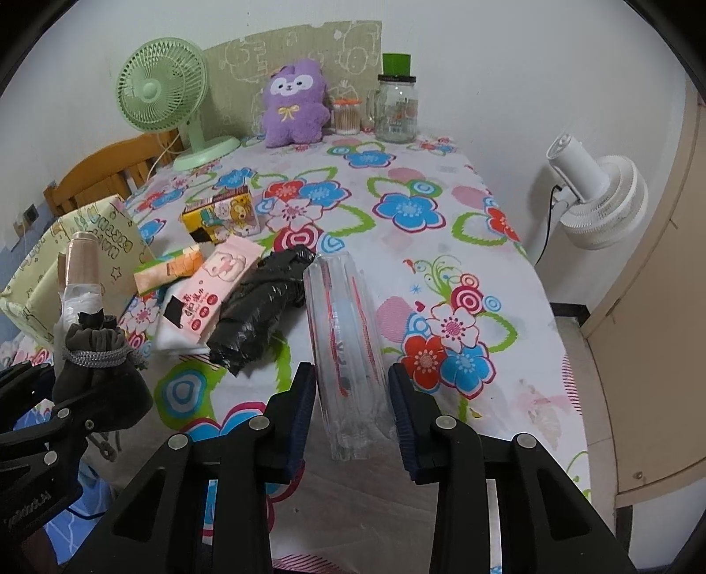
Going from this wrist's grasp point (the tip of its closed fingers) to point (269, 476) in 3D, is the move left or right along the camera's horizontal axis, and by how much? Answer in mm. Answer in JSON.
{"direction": "left", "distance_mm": 24}

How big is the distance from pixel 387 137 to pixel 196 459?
54.2cm

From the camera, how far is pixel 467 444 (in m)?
0.06

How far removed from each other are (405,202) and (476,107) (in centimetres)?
45.8

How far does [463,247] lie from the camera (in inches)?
9.65

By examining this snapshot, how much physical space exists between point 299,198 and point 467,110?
506mm

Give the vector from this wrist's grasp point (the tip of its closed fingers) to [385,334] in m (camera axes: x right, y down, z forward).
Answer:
(0.023, -0.015, 0.057)

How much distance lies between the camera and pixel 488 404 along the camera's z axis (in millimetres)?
148

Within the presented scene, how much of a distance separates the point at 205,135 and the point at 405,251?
0.69 m

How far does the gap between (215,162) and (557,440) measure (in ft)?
2.17

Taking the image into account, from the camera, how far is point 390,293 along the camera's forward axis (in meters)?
0.21

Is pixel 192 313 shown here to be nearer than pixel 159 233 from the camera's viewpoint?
Yes

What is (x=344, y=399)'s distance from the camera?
0.10 meters

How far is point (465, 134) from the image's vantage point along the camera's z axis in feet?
1.76

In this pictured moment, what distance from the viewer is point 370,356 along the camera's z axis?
0.360 ft

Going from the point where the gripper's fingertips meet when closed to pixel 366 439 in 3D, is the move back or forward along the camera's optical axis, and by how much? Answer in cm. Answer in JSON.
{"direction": "back", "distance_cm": 4.0}

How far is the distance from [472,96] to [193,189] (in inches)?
25.01

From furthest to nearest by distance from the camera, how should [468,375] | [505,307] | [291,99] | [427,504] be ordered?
[291,99], [505,307], [468,375], [427,504]

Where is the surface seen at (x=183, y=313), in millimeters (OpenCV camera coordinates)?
(-122, 8, 172)

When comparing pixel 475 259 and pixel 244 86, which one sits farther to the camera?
pixel 244 86

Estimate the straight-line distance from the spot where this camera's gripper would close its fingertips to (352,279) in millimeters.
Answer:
49

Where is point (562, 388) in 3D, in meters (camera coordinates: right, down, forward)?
(0.154, 0.062, 0.146)

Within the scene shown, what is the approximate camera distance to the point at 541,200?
627 mm

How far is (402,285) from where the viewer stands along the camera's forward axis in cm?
21.6

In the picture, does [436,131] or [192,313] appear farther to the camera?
[436,131]

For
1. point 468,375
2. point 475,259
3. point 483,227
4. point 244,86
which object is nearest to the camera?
point 468,375

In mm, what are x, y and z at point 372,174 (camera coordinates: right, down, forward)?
(30, -182, 355)
